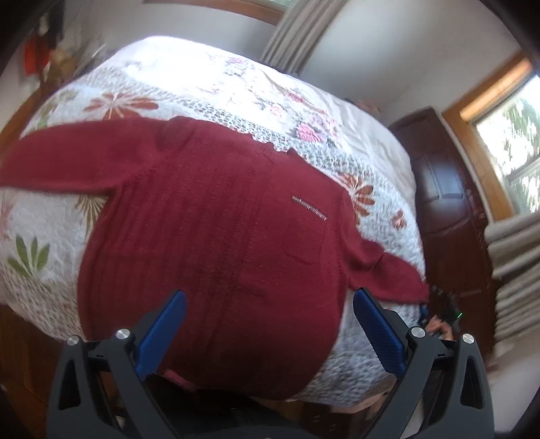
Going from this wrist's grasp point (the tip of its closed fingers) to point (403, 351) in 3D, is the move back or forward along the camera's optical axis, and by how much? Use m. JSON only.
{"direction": "back", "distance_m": 0.066}

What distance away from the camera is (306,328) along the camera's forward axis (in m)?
0.312

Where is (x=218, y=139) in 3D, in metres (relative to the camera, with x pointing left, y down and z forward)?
(0.094, -0.162, 0.341)

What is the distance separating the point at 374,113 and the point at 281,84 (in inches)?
44.67

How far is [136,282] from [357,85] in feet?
6.985

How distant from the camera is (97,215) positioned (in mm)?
238

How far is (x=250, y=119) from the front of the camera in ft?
2.396

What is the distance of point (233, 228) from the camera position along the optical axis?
0.957ft

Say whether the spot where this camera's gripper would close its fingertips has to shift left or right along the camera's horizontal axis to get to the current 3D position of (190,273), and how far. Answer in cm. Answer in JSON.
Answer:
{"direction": "left", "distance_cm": 10.4}

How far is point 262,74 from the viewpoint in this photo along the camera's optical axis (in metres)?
0.895

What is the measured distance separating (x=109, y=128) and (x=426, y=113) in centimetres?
181.0

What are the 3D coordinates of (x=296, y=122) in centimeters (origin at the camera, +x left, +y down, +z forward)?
(-11.5, -47.1, 82.5)

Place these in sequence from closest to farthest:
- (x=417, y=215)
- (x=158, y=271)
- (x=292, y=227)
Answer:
(x=158, y=271) → (x=292, y=227) → (x=417, y=215)

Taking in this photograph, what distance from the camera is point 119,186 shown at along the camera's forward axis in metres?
0.250

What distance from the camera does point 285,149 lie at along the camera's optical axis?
1.799ft

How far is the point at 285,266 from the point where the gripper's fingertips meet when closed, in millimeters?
187

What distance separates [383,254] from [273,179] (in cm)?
36.6

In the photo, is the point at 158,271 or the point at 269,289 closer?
the point at 158,271

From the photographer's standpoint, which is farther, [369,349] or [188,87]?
[188,87]

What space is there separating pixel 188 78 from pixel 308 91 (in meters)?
0.665

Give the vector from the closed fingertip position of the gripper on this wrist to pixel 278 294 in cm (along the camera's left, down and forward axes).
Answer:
(-1.2, 6.2, 16.6)

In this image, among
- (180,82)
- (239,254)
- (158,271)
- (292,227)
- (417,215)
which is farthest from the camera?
(417,215)

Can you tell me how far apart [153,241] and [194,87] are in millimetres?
796

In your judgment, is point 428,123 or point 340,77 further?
point 340,77

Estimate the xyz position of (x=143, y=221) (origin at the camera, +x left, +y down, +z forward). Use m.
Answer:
(0.177, -0.011, 0.253)

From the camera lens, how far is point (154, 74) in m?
0.648

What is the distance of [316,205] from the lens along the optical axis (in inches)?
14.89
